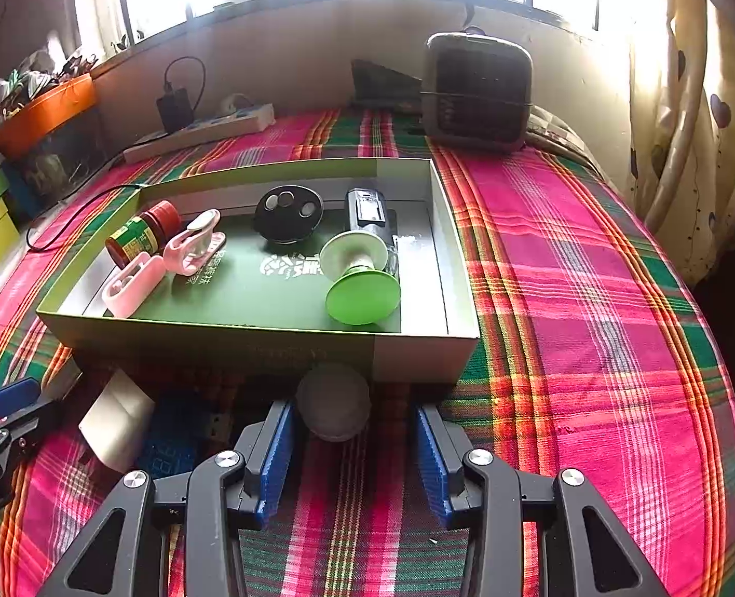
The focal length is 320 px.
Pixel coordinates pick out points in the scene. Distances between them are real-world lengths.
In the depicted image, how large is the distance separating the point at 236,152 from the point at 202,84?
258 mm

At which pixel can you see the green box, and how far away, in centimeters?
[259, 351], 11.8 centimeters

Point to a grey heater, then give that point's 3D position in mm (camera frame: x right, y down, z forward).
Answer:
(477, 89), at (113, -213, 259)

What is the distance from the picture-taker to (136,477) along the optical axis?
0.188 ft

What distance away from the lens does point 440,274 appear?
0.173 meters

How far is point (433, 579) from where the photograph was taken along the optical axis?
0.078m

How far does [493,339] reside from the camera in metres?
0.146

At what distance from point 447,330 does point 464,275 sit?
0.109 feet

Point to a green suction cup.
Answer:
(363, 294)

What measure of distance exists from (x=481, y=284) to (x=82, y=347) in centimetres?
24.1

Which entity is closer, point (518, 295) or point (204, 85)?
point (518, 295)

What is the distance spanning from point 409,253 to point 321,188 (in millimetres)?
83

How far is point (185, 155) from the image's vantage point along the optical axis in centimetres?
35.8

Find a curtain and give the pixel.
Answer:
(690, 125)

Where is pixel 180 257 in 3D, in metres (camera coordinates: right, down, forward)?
(-0.110, -0.026, 0.166)

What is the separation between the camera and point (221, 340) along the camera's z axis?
11.4cm

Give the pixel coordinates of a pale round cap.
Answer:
(334, 403)

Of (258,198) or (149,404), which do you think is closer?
(149,404)

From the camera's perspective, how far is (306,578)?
0.079 m

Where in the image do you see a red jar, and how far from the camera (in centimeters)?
(145, 231), 17.8 centimeters

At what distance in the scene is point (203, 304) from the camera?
16.3 cm

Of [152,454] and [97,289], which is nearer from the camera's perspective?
[152,454]

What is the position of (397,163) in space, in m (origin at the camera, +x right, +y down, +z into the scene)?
(0.021, -0.093, 0.205)
